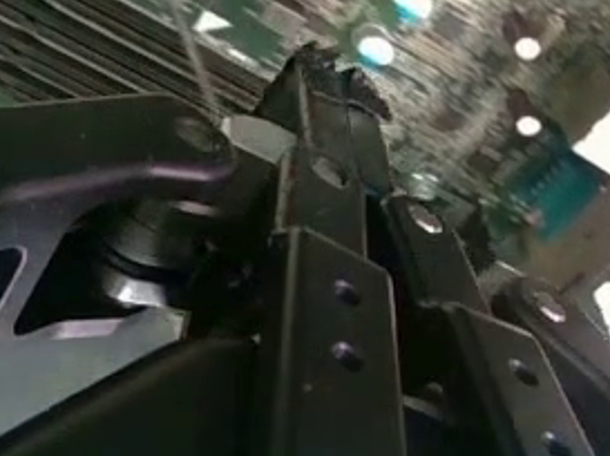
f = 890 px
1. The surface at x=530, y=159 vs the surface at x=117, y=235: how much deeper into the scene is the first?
~5.3 inches
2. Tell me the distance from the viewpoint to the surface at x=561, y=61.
~8.7 inches
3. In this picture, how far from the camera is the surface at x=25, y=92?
~8.8 inches
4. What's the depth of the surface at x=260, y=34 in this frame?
~8.5 inches
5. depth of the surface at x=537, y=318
~4.5 inches
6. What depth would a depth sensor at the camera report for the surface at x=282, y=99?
~5.9 inches
